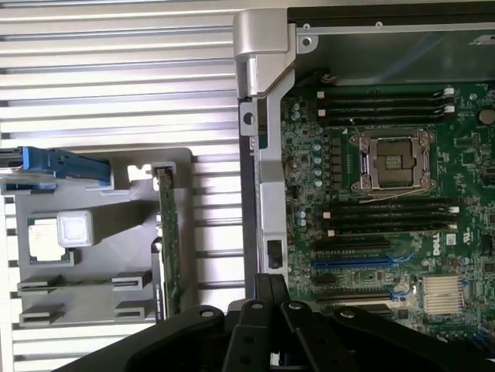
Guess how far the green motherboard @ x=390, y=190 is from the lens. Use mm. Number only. 356
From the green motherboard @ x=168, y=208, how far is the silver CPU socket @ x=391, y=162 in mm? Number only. 259
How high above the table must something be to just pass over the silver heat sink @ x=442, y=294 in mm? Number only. 24
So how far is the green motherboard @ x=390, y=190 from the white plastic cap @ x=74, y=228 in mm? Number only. 326
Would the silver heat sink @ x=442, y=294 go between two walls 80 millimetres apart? yes
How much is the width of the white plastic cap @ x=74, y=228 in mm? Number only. 26
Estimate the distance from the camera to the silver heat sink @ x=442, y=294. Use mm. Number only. 356
